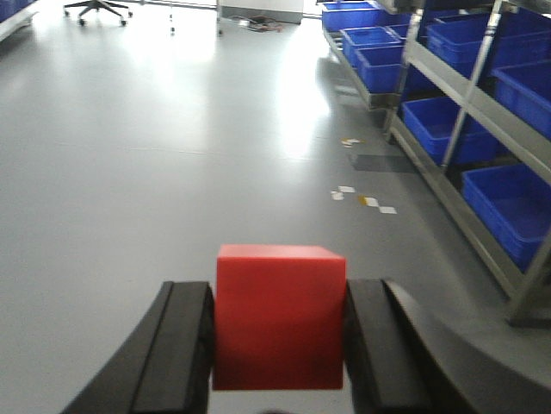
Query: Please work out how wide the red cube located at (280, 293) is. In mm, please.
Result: 31 mm
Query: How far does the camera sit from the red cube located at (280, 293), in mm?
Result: 103 mm
